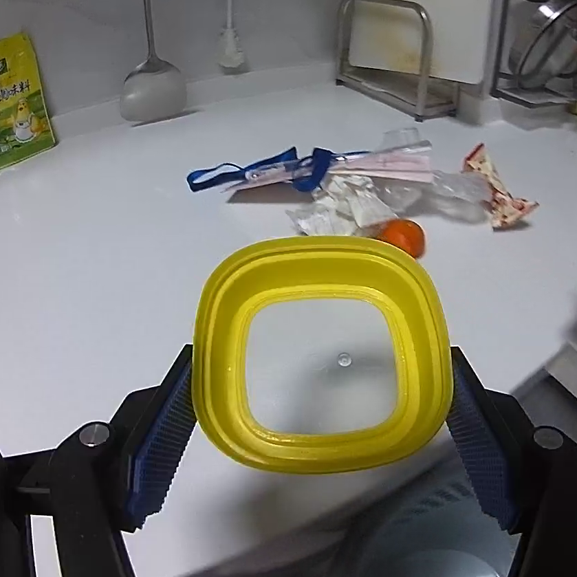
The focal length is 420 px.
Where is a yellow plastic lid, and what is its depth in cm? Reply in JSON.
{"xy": [281, 270], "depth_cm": 13.3}
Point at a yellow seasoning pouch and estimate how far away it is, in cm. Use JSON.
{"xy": [3, 102], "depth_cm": 43.3}
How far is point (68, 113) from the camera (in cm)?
51.3
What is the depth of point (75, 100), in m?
0.513
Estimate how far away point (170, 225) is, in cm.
35.3
